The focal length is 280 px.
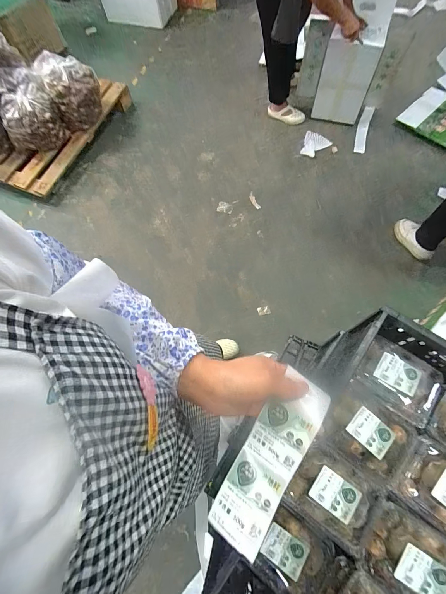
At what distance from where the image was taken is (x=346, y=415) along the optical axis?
56.1 cm

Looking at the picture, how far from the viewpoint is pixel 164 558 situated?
1.073 meters

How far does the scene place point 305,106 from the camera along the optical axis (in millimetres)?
2165

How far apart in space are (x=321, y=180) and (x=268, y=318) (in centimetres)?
100.7

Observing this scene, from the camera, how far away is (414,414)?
0.577m

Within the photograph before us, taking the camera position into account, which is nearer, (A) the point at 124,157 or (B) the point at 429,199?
(B) the point at 429,199

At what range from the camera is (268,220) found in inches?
65.27

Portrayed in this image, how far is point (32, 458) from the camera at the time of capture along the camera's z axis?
16.0 centimetres

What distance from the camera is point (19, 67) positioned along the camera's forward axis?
5.986 feet

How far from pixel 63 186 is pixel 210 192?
1.092m

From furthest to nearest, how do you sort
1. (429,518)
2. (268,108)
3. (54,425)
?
(268,108) > (429,518) > (54,425)

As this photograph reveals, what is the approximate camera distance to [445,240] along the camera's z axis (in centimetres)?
141.0

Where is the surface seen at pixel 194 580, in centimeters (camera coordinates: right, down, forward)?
(-10.7, 106.6, 104.6)

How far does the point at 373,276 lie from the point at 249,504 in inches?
55.26

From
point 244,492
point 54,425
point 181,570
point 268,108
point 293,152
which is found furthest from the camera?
point 268,108

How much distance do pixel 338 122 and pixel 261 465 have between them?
239.2 centimetres

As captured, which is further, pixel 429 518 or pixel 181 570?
pixel 181 570

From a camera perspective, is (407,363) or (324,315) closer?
(407,363)

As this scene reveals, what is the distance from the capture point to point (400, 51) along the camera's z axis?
6.142ft

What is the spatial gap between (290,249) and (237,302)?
47.4cm

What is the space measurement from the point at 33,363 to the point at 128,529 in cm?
14.1

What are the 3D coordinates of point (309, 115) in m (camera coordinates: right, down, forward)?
(0.650, -1.365, 2.093)

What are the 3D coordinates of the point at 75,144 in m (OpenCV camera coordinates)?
(-1.080, -1.114, 2.038)
